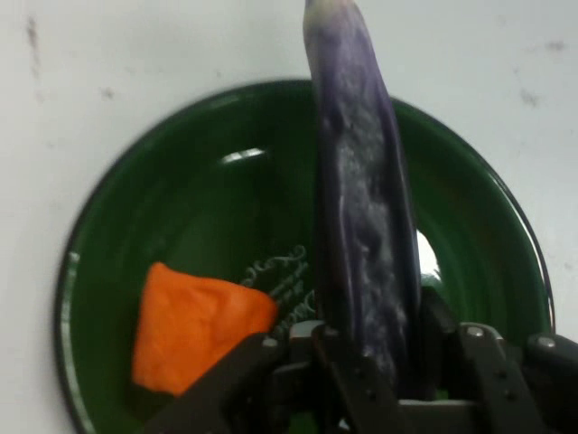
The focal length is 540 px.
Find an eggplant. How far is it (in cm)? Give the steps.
Pixel: (361, 226)
Edge pixels: (317, 198), (408, 193)
Size in the image = √((408 − 317)² + (198 − 193)²) = 91 px
Actual size ≈ 2.9 cm
Depth = focal length × actual size ÷ size in the image = 540 × 2.9 ÷ 91 = 17.2 cm
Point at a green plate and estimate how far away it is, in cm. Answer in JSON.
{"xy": [136, 244], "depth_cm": 27.1}
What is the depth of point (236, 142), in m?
0.285
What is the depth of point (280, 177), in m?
0.291
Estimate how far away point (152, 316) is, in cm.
21.7
